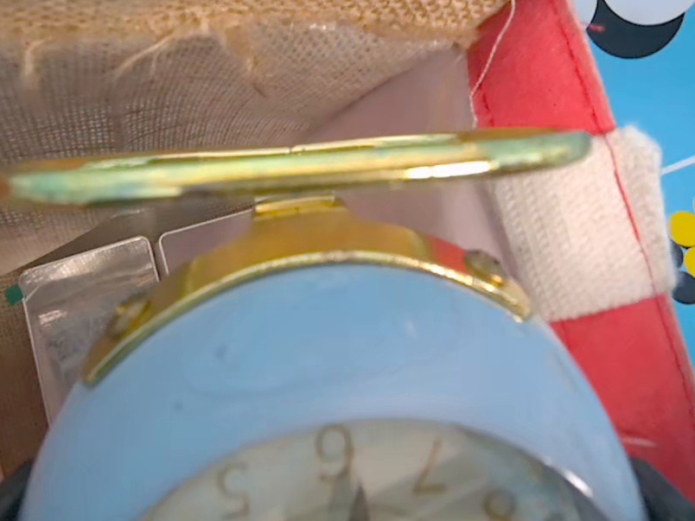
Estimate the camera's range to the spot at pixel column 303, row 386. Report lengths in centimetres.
About 6.8cm
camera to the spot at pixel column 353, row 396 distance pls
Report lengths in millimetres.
About 68mm
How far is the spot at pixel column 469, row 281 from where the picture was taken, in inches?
About 3.1in
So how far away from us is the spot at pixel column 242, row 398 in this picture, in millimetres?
About 68mm
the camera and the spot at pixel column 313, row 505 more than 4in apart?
No
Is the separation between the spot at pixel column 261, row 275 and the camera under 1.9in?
No
